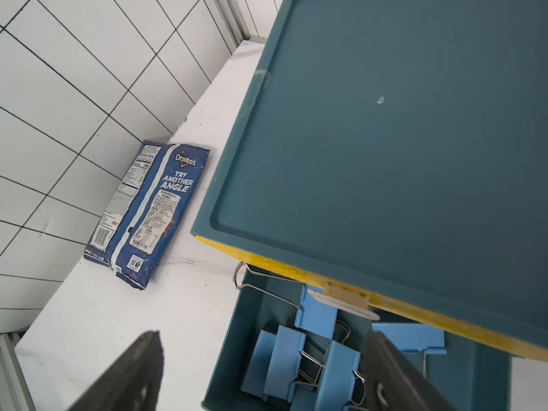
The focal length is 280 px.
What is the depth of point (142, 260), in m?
0.43
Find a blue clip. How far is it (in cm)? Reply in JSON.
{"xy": [290, 340], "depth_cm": 24.4}
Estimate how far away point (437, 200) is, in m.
0.13
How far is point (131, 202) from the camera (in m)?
0.49
